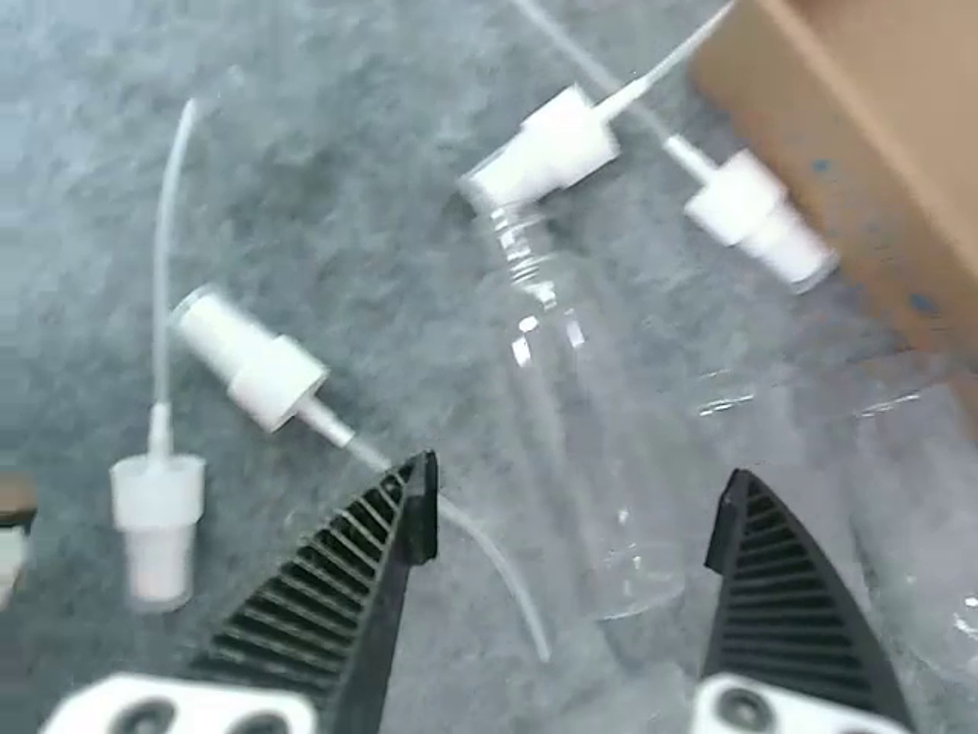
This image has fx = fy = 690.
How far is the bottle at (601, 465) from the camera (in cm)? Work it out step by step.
Actual span ≈ 13.5 cm
Edge pixels: (484, 214), (666, 605)
Span in pixels = √((666 − 484)² + (605 − 214)²) = 431 px
Depth = focal length × actual span / span in pixels = 690 × 13.5 / 431 = 21.6 cm
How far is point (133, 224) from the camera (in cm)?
20.3
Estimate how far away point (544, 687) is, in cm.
21.7
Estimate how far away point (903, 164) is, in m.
0.164
